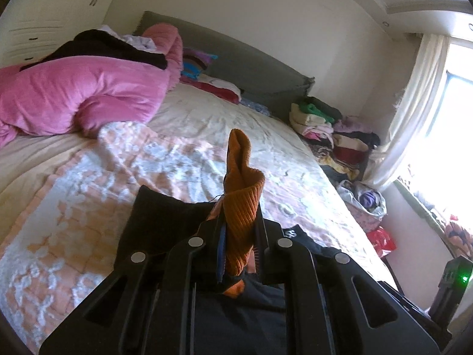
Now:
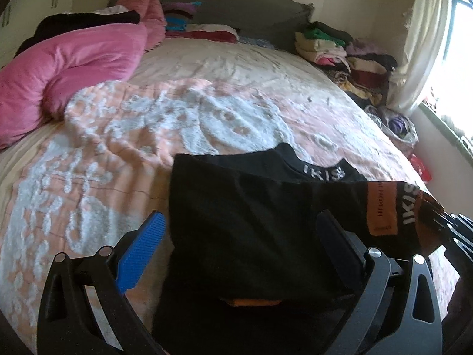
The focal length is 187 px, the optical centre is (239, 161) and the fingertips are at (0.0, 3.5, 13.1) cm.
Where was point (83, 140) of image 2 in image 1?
[116, 167]
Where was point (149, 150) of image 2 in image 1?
[167, 192]
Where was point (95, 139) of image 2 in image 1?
[127, 170]
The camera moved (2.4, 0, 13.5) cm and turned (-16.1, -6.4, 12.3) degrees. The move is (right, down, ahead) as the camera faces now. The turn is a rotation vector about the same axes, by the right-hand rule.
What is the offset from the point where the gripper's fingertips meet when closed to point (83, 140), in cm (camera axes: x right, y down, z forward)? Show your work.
In image 1: (116, 167)
Lens distortion: too large to triangulate
Estimated depth ≈ 20.9 cm
Right of the camera ≈ -23.7 cm
Down from the camera ≈ -3.3 cm
Offset = (right, down, depth) − fingertips = (-23.7, -3.3, 20.9) − (0.0, 3.5, 13.1) = (-23.7, -6.8, 7.8) cm
Between the fingers? no
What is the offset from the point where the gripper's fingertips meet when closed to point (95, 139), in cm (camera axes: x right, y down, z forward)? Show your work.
In image 1: (127, 170)
Lens distortion: too large to triangulate
Estimated depth ≈ 21.5 cm
Right of the camera ≈ -21.2 cm
Down from the camera ≈ -3.4 cm
Offset = (right, down, depth) − fingertips = (-21.2, -3.4, 21.5) − (0.0, 3.5, 13.1) = (-21.2, -6.9, 8.4) cm
Between the fingers? no
